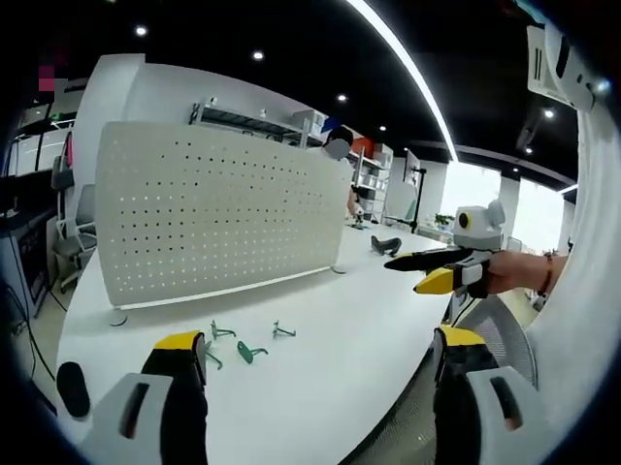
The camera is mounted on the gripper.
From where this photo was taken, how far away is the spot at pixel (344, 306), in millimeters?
495 millimeters
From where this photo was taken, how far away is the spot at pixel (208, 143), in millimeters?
333 millimeters
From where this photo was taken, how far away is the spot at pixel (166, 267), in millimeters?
336 millimeters
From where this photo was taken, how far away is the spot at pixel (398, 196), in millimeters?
5119 millimeters
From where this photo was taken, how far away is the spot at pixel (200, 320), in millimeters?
338 millimeters
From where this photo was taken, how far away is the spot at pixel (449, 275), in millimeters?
174 millimeters
